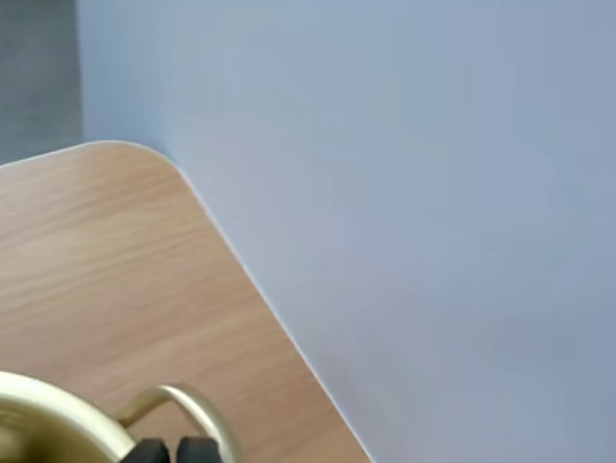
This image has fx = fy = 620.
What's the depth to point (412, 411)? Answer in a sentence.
It's about 27.2 centimetres away.
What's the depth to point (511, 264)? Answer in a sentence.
It's about 20.2 centimetres away.
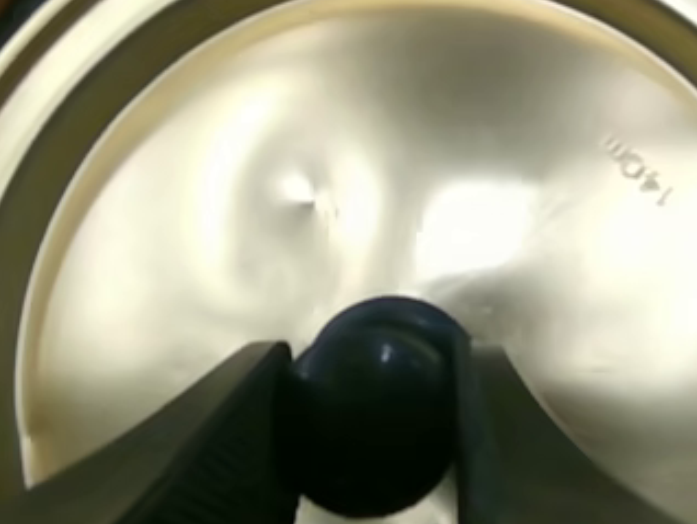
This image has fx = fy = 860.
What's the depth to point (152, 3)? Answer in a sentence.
It's about 15.3 centimetres away.
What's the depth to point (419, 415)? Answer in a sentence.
It's about 11.9 centimetres away.
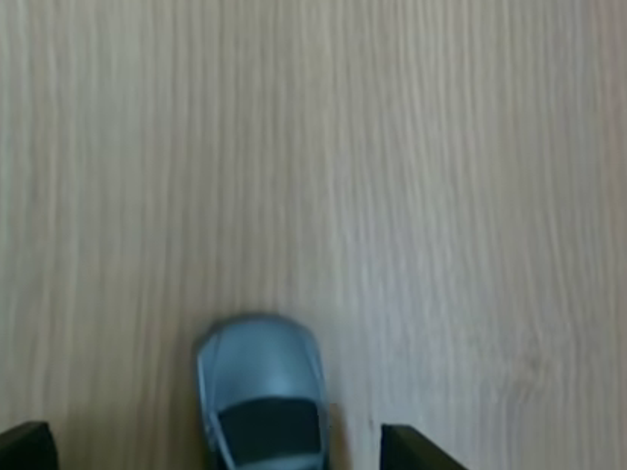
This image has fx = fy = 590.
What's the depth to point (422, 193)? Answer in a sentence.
It's about 13.2 centimetres away.
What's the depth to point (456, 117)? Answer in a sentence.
It's about 13.5 centimetres away.
